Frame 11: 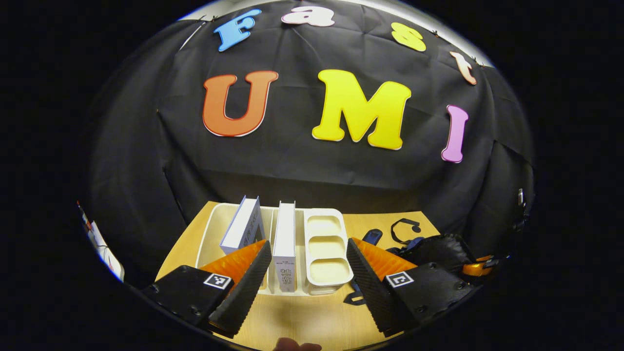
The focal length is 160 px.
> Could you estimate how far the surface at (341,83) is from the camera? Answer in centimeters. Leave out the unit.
43.5
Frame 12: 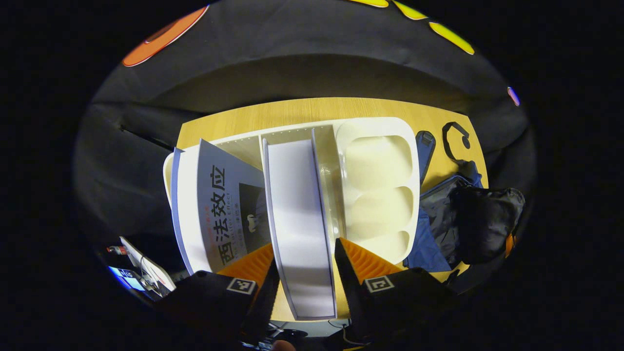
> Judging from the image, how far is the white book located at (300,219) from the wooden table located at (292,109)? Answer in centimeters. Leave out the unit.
33.5
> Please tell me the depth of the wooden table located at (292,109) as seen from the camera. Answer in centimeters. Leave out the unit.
34.6
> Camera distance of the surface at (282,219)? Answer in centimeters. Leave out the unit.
9.5
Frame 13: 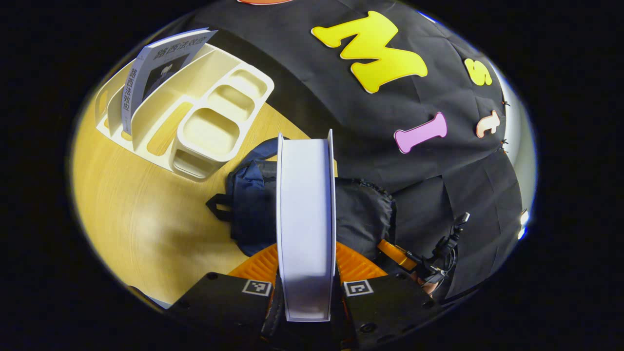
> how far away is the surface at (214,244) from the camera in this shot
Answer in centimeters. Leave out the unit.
24.9
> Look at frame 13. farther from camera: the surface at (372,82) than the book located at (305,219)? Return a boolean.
true
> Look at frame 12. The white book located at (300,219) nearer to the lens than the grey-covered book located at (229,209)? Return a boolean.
true
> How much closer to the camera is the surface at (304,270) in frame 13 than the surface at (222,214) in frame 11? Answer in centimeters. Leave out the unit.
26.5
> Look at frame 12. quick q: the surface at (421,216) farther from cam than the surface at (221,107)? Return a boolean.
false
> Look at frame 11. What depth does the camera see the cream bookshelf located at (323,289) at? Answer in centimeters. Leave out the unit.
26.6
